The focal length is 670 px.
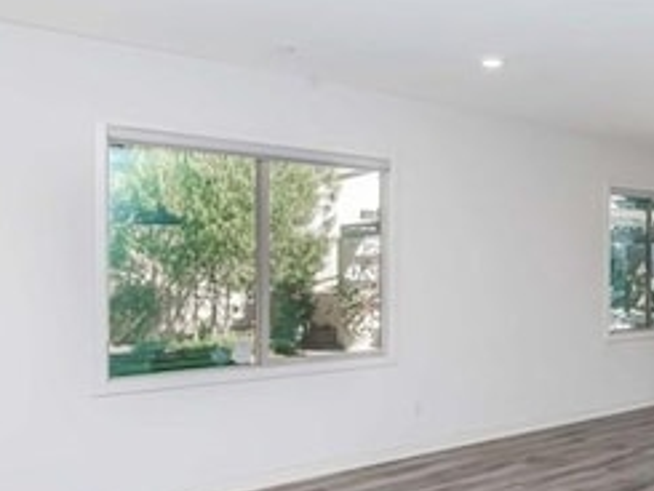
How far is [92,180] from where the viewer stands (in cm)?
408

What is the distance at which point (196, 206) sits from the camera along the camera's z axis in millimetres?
4401

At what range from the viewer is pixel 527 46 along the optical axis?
3662 millimetres

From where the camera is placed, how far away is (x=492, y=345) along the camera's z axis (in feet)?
17.4

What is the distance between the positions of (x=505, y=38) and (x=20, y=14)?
243cm

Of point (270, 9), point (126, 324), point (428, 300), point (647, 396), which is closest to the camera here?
point (270, 9)

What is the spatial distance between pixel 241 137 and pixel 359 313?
144 centimetres

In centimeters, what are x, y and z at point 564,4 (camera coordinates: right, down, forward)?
(113, -114, 305)

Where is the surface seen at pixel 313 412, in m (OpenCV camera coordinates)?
(-0.04, 1.12, 4.60)

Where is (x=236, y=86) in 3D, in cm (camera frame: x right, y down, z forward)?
(-49, -97, 443)

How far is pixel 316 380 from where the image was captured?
463 cm

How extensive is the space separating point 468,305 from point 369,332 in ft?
2.82

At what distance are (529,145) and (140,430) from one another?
11.9 feet

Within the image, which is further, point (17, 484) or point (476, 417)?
point (476, 417)

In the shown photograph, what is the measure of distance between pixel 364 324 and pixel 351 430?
0.75 meters

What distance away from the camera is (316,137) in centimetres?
466

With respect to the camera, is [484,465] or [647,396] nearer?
[484,465]

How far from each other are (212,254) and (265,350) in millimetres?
699

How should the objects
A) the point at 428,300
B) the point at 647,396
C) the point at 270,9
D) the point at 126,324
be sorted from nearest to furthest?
the point at 270,9
the point at 126,324
the point at 428,300
the point at 647,396

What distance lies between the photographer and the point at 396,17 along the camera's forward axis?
3386mm

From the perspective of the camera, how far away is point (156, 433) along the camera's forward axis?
165 inches

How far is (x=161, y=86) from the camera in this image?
4.26 m

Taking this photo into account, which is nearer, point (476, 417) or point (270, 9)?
point (270, 9)
